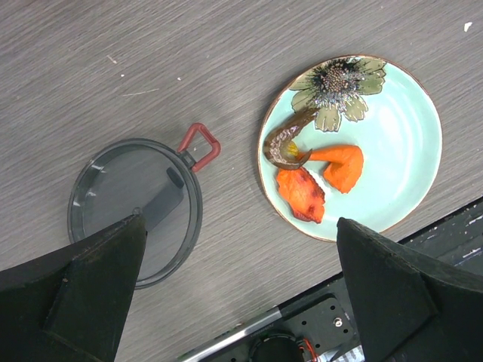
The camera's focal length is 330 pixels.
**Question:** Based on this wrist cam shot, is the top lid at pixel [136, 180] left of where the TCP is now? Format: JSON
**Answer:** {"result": true}

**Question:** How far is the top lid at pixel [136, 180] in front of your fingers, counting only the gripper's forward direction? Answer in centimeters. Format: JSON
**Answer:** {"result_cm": 14.5}

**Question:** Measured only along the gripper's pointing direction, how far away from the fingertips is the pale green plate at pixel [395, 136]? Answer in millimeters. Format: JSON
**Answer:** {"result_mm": 186}

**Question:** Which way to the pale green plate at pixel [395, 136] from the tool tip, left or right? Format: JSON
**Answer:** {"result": "right"}

